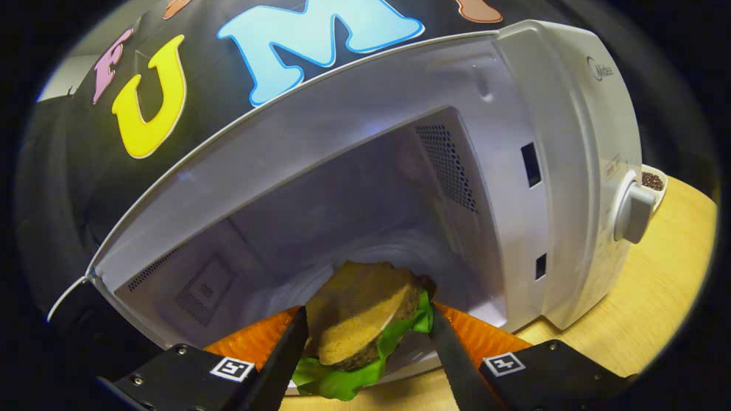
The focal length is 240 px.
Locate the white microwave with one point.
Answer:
[573,160]

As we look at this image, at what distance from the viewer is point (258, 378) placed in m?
0.060

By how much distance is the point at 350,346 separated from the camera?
107 mm

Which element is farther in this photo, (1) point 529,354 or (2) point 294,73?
(2) point 294,73

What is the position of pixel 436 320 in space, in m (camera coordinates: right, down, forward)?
(0.042, 0.077, 0.123)

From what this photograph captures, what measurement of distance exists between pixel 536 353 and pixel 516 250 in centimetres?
6.4

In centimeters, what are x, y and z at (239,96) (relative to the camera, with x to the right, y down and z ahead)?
(-23.5, -23.7, 36.4)

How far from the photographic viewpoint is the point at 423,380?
0.504 ft

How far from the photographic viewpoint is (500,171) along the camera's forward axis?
91mm

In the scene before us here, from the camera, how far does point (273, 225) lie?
0.293 meters

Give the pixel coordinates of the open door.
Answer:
(72, 308)

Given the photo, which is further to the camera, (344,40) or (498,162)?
(344,40)

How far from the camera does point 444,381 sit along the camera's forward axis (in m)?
0.145

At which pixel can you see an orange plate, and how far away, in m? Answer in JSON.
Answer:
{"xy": [253, 341], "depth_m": 0.089}

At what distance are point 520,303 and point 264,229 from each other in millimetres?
293

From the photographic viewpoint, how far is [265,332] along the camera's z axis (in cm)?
10.0

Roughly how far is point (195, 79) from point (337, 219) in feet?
1.526

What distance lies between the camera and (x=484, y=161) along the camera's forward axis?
0.291 ft

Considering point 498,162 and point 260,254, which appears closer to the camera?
point 498,162

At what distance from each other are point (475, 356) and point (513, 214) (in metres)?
0.076
